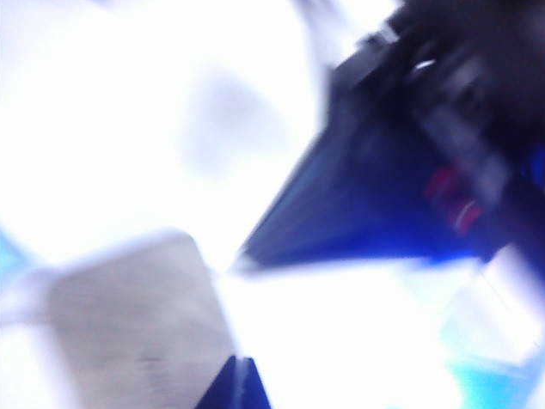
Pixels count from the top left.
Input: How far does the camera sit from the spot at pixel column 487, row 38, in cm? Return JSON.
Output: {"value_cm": 8.8}
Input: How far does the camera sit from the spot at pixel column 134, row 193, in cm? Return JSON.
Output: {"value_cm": 18.4}
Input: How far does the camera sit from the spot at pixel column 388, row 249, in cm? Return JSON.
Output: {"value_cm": 12.2}
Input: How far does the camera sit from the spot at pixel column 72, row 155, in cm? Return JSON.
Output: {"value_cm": 17.6}
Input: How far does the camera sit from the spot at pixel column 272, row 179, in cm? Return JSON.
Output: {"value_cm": 21.3}
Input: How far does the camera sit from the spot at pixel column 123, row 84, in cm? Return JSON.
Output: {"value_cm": 18.7}
